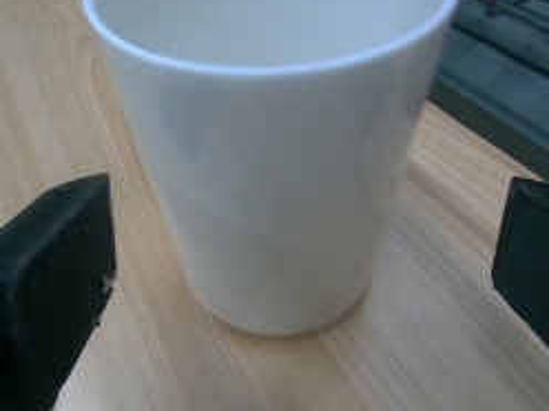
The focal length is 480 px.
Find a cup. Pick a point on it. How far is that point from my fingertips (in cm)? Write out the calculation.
Where the fingertips would meet: pixel (294, 208), depth ≈ 11.2 cm
Cup: pixel (271, 18), depth ≈ 14.3 cm
Ahead = object depth − fingertip depth = 14.3 − 11.2 = 3.1 cm
Right of the fingertips ≈ -0.4 cm
Down from the fingertips ≈ -5.5 cm
Straight-line distance = √(ahead² + right² + down²) = √(3.1² + (-0.4)² + (-5.5)²) = 6.3 cm
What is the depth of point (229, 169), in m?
0.095
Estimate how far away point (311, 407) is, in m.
0.136
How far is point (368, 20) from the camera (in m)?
0.132
